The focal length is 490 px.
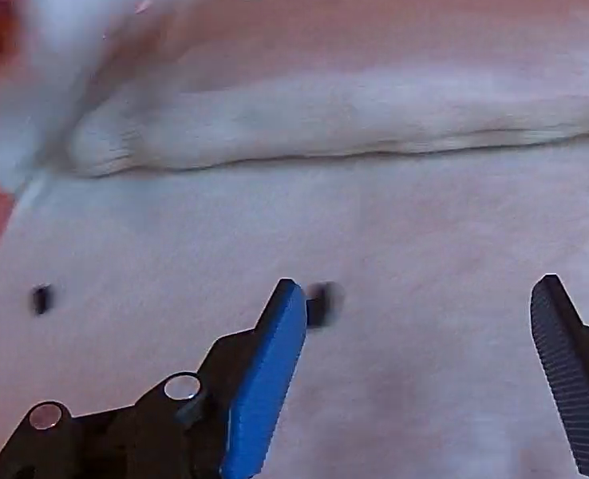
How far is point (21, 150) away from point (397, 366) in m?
0.277

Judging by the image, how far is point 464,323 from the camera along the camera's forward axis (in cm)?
13.6

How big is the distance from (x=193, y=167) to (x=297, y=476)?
13.7cm

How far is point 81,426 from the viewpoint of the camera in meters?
0.079

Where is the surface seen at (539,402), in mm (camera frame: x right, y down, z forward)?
(63, 47, 118)

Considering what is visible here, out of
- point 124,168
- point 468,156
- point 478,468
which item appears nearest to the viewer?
point 478,468

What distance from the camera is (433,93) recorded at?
177 mm

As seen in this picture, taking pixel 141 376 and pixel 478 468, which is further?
pixel 141 376

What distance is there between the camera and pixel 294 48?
227 mm

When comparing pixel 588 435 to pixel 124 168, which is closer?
pixel 588 435

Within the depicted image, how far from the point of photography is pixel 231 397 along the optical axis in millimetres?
80

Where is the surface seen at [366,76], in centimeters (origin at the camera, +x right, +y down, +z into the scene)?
(2.9, -6.8, 19.6)

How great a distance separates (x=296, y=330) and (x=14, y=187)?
26.2cm

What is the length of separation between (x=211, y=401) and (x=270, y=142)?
0.447 feet

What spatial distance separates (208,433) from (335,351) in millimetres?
79

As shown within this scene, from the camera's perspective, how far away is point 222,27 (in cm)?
26.6

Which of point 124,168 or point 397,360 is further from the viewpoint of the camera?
point 124,168

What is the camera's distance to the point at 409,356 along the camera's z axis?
139 mm

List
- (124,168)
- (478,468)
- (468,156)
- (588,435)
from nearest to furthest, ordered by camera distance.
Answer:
1. (588,435)
2. (478,468)
3. (468,156)
4. (124,168)

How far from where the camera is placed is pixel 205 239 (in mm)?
193

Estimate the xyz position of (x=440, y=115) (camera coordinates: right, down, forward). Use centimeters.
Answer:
(5.3, -4.5, 17.0)

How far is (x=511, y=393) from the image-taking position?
0.122 metres
